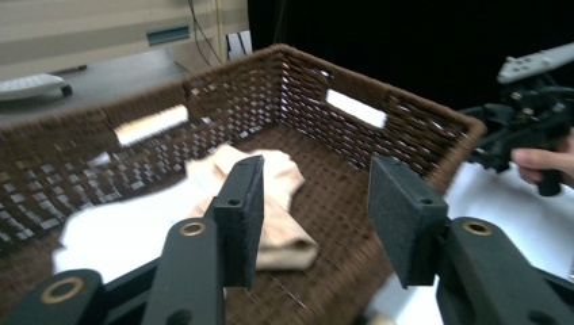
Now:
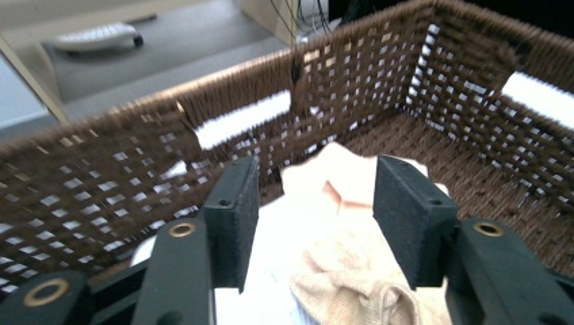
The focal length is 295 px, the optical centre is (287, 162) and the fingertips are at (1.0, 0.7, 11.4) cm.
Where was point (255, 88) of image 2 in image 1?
[157, 102]
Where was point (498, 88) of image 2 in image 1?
[324, 99]
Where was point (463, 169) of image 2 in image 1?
[317, 156]
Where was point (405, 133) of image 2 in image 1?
[280, 137]
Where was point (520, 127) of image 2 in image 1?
[340, 123]
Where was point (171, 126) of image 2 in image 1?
[97, 125]
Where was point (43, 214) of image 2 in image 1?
out of view
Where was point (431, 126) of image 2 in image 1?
[299, 131]
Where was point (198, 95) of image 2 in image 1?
[116, 105]
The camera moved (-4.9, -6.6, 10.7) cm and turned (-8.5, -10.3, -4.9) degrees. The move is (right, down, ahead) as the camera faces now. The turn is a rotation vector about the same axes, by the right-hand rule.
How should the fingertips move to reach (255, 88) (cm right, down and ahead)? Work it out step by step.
In image 1: (157, 102)
Lens distortion: small
Corrected for the turn = (157, 102) rotated by (8.5, 10.3, 4.9) degrees = (219, 51)
Shift in y = 51 - 88 = -37 px
Pixels from centre = 51 - 162 = -111 px
Depth = (focal length · move down - pixels from centre · move ahead) / shift = (295 · (-6.6) - (-111) · 10.7) / (-37) = (-1947 - (-1187.7)) / (-37) = -759.3 / (-37) = 20.5 cm
Right of the camera = (x - centre x) · depth / focal length = (255 - 287) · 20.5 / 295 = -2.2 cm
Down from the camera = (y - centre y) · depth / focal length = (88 - 162) · 20.5 / 295 = -5.1 cm
Offset = (right, down, depth) - fingertips = (-2.2, -5.1, 20.5) - (1.0, 0.7, 11.4) = (-3.2, -5.8, 9.1) cm
Would the fingertips close on that exact spot? no
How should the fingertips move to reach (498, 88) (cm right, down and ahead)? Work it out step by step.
In image 1: (324, 99)
Lens distortion: small
Corrected for the turn = (324, 99) rotated by (8.5, 10.3, 4.9) degrees = (391, 54)
Shift in x = 391 - 498 = -107 px
Pixels from centre = 391 - 287 = 104 px
Depth = (focal length · move right - pixels from centre · move ahead) / shift = (295 · (-4.9) - 104 · 10.7) / (-107) = (-1445.5 - 1112.8) / (-107) = -2558.3 / (-107) = 23.9 cm
Right of the camera ≈ 17.3 cm
Down from the camera ≈ -6.1 cm
Offset = (right, down, depth) - fingertips = (17.3, -6.1, 23.9) - (1.0, 0.7, 11.4) = (16.3, -6.8, 12.5) cm
Would the fingertips close on that exact spot? no
